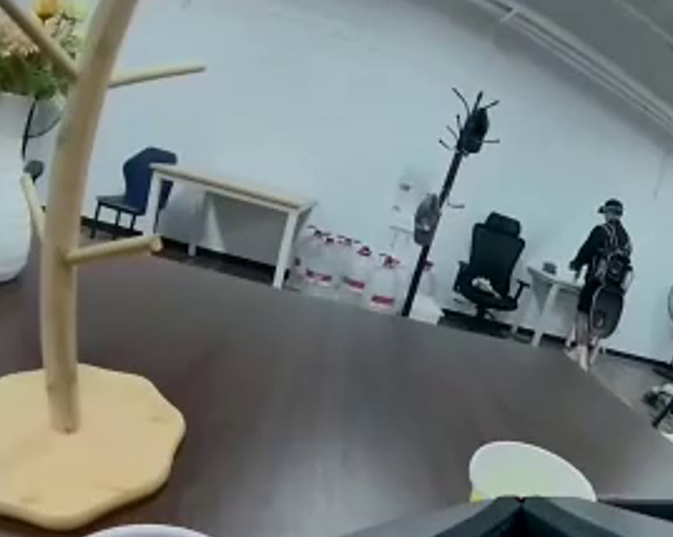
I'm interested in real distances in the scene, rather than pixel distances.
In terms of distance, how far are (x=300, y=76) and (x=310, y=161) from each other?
2.323 ft

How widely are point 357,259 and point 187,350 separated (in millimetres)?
2676

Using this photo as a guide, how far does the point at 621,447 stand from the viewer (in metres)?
0.33

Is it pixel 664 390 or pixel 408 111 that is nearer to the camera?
pixel 664 390

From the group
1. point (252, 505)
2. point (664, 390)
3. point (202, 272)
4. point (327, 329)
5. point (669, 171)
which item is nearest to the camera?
point (252, 505)

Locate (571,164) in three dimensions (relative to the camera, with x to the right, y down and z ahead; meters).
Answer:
(2.139, -1.086, 3.122)

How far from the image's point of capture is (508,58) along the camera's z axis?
3.03m

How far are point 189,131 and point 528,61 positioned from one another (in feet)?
9.76

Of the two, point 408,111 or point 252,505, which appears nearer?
point 252,505

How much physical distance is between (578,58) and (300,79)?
2.35 meters

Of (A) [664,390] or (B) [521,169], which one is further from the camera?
(B) [521,169]

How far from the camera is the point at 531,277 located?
3299 millimetres

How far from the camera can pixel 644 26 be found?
8.257 ft

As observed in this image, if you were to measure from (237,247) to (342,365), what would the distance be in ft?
10.50

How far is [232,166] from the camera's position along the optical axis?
3333 millimetres

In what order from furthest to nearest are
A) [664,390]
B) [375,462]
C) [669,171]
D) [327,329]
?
1. [669,171]
2. [664,390]
3. [327,329]
4. [375,462]

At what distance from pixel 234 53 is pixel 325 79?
2.556 feet

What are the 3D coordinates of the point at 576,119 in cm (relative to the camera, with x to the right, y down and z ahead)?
(214.7, -154.1, 305.4)

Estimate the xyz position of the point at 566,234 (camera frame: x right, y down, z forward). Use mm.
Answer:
(2165, -386, 3222)

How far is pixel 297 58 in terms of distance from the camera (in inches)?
124.50

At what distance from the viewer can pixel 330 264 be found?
3089mm

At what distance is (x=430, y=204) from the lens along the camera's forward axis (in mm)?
2075

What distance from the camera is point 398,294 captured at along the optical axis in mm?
2862
